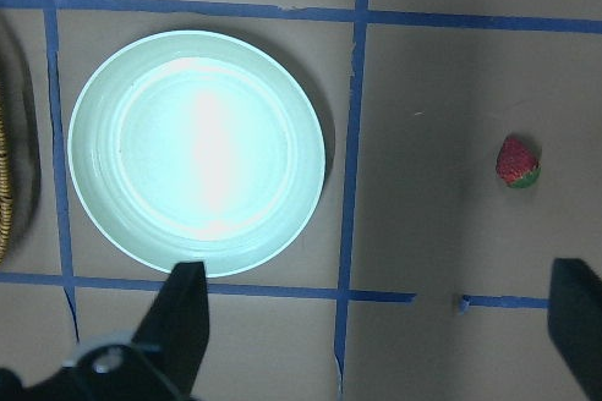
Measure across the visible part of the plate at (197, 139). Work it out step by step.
Physical size ≈ 19.9 cm
Edges: (67, 138), (324, 165)
Size in the image = √((324 - 67)² + (165 - 138)²) = 258 px
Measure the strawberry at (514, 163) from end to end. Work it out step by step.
Physical size ≈ 3.6 cm
Edges: (501, 150), (534, 183)
Size in the image = √((534 - 501)² + (183 - 150)²) = 47 px
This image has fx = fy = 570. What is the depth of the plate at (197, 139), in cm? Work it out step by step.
Distance = focal length × physical size / size in the image = 570 × 19.9 / 258 = 44.0 cm
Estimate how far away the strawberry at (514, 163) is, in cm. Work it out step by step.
Distance = focal length × physical size / size in the image = 570 × 3.6 / 47 = 43.7 cm
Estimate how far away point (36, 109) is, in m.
0.46
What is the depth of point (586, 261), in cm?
48.6
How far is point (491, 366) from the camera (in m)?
0.51
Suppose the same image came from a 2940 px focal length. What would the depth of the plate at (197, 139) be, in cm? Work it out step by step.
Distance = focal length × physical size / size in the image = 2940 × 19.9 / 258 = 226.8 cm
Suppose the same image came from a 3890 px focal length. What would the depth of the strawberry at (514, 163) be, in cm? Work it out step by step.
Distance = focal length × physical size / size in the image = 3890 × 3.6 / 47 = 298.0 cm
